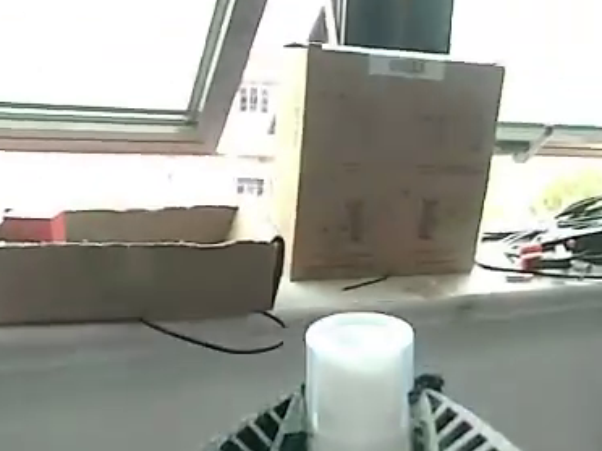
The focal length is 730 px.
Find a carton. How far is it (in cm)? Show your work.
Pixel: (387, 133)
Endpoints: (374, 273), (394, 52)
Apparent size = √((394 − 374)² + (273 − 52)²) = 222 px
Real size ≈ 17.2 cm
Depth = focal length × real size ÷ apparent size = 730 × 17.2 ÷ 222 = 56.6 cm
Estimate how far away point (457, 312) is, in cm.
59.1
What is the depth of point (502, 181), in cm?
102.0
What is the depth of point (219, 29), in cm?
67.7
